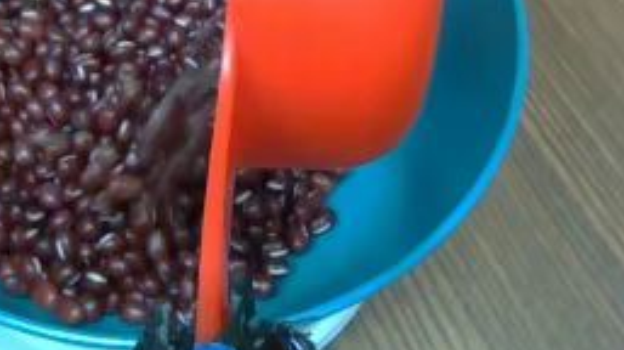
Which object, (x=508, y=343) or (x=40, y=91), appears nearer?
(x=40, y=91)

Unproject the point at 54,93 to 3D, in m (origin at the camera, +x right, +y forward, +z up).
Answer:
(-0.070, 0.209, 0.022)

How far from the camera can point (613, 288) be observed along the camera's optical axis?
0.905 feet

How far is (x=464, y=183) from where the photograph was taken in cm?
16.8

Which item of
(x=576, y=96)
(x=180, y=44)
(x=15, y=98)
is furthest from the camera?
(x=576, y=96)

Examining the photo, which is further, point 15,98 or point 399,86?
point 15,98

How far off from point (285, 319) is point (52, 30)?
128 millimetres

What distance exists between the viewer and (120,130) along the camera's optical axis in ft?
0.684

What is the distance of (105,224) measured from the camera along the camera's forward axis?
0.646ft

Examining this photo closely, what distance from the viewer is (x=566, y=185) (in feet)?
0.953

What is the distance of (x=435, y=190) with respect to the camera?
18.3cm

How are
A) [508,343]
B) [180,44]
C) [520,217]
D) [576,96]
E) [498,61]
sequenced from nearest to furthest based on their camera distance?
[498,61] → [180,44] → [508,343] → [520,217] → [576,96]

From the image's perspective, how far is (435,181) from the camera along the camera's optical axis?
7.35 inches

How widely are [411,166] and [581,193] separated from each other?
107 millimetres

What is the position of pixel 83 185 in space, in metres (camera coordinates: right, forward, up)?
(-0.059, 0.199, -0.003)

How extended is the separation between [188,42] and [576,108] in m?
0.156

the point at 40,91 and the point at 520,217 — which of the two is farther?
the point at 520,217

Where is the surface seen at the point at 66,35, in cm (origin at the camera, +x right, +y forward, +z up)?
(-7.3, 22.5, 4.1)

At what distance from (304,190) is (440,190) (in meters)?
0.051

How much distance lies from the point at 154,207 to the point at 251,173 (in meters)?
0.032

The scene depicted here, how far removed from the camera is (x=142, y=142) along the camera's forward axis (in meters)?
0.206

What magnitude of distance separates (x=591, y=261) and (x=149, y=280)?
0.157 meters

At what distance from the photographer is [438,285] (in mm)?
265
